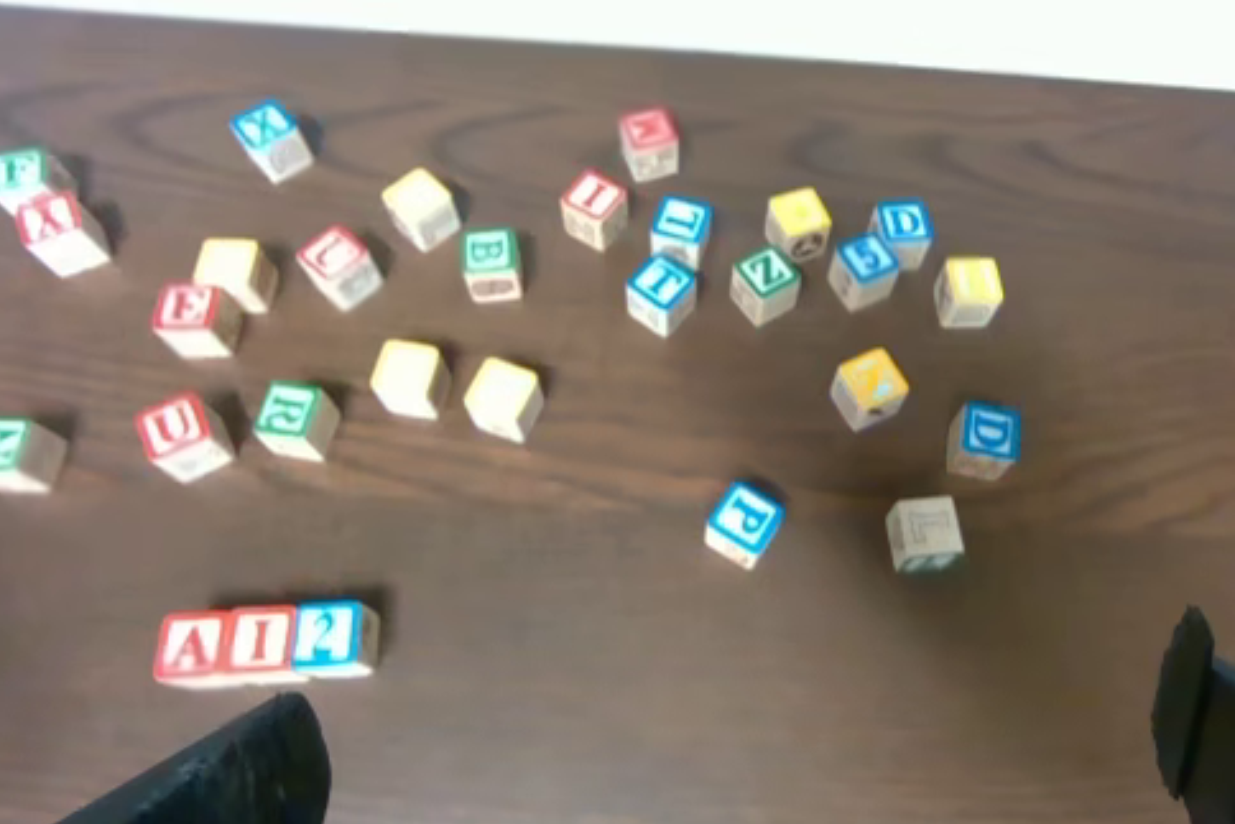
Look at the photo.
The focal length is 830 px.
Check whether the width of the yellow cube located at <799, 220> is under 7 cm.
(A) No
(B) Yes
B
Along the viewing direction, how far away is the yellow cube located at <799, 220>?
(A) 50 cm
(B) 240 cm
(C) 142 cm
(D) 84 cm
A
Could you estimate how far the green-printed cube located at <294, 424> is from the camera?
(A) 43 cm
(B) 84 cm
A
